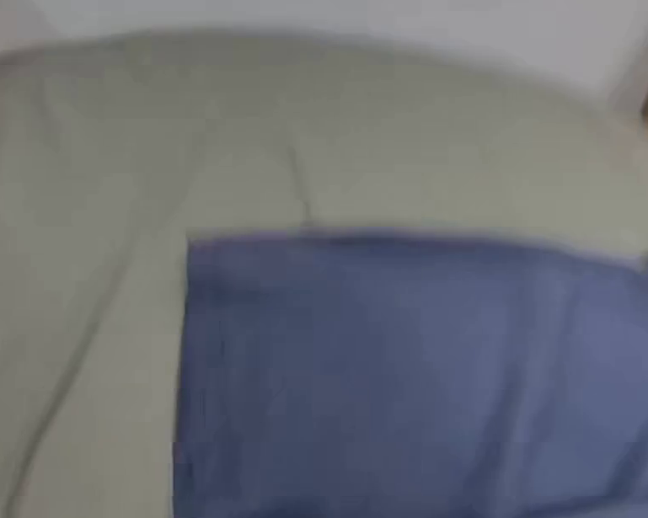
Tell me if the blue shirt at (434, 443) is beyond 3.3 inches from the camera.
Yes.

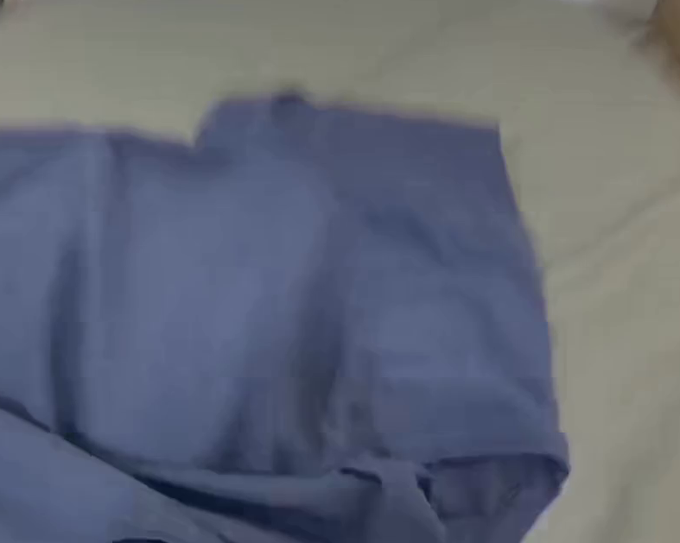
Tell me if the spot at pixel (651, 307) is beyond 20 inches from the camera.
No.

